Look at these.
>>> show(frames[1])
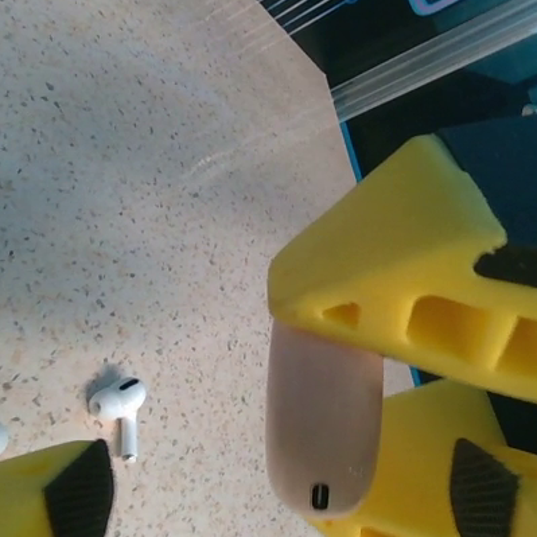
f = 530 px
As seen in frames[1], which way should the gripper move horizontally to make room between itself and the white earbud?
right
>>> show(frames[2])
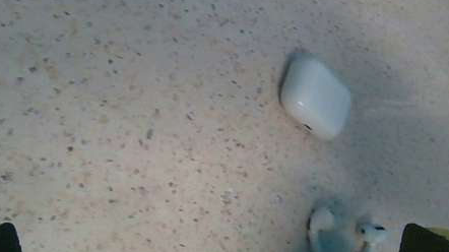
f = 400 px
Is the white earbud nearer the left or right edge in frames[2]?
right
